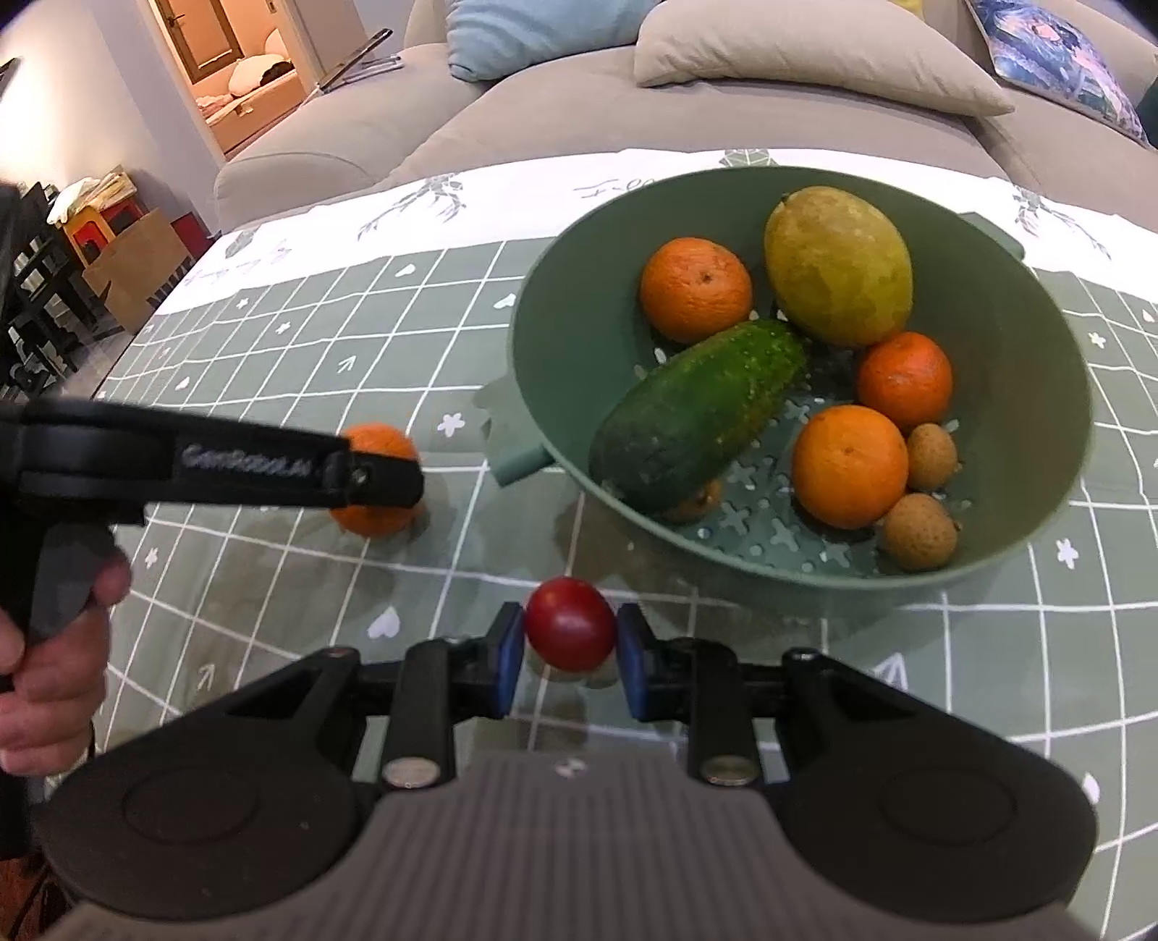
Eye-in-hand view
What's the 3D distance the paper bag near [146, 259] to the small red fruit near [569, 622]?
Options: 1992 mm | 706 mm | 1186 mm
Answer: 1992 mm
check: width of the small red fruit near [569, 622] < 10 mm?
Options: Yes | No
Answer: No
